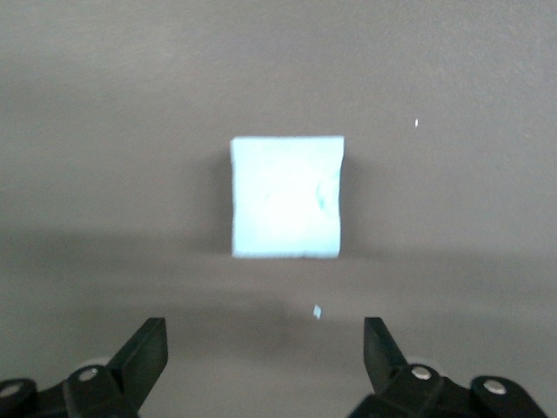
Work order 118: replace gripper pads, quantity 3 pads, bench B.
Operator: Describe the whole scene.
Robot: A pale, bluish-white, roughly square item sits on a plain grey-brown surface, with a couple of tiny pale specks nearby. Two black gripper fingers with silver-coloured screws reach in from the bottom corners.
Operator: How far off is the tiny blue fleck at (318, 310) from whoever took this picture? Roughly is fine. Don't use digits.
Robot: twenty-six centimetres
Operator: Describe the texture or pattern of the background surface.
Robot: Plain and mostly smooth, with soft shadows
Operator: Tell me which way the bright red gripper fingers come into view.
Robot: The gripper fingers are black, not red, and they come in from the bottom corners.
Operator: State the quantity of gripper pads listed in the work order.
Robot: The work order lists 3 pads.
